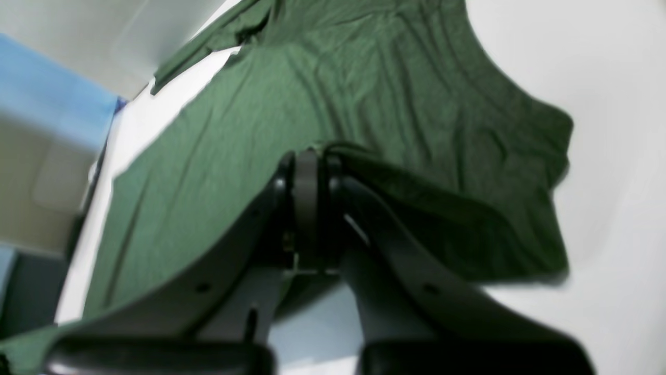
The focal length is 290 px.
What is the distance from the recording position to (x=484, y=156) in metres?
0.20

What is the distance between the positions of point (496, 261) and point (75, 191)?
929 millimetres

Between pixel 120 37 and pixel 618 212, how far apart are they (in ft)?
2.92

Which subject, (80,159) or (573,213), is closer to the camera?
(573,213)

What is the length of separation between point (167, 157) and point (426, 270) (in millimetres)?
557

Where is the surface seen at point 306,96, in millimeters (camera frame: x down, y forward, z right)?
(-112, 348, -29)

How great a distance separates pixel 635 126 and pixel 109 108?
3.616 ft

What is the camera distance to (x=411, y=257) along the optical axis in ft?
0.22

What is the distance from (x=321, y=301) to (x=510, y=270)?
0.453 ft

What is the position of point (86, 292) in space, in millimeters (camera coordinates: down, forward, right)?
(187, 505, -437)

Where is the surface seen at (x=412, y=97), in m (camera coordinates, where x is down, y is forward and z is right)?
(-0.082, 0.258, 0.075)

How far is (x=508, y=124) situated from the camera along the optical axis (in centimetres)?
20.2

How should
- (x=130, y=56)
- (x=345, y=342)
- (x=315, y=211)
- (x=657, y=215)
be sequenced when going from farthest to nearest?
(x=130, y=56), (x=345, y=342), (x=657, y=215), (x=315, y=211)

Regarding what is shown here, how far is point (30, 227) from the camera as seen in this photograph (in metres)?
0.63

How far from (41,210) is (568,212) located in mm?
949

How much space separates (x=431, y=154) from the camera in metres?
0.22

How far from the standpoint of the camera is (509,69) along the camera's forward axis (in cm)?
21.5

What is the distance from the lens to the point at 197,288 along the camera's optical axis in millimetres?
57

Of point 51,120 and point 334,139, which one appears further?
point 51,120

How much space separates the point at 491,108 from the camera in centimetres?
21.3

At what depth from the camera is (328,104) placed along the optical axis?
31.9cm

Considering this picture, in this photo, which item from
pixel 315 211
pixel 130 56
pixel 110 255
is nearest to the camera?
pixel 315 211

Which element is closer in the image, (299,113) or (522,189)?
(522,189)
